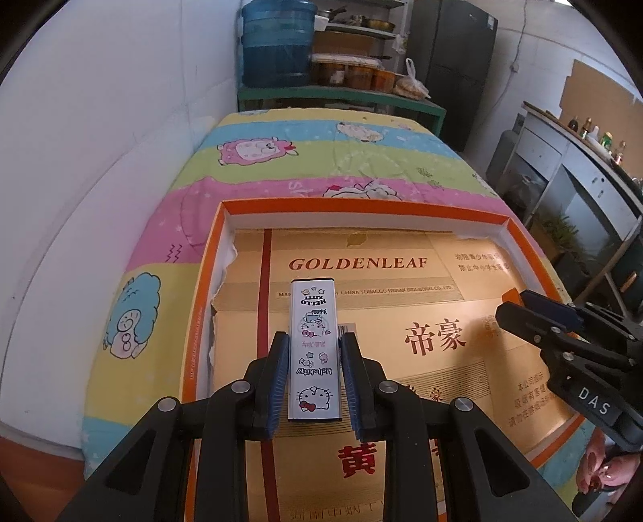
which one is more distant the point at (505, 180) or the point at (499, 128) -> point at (499, 128)
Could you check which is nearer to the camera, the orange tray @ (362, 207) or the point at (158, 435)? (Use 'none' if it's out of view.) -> point at (158, 435)
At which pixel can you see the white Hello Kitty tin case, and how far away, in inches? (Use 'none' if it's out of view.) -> (312, 349), 4.6 in
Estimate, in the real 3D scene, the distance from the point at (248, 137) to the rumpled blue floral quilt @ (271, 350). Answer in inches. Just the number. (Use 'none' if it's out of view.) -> none
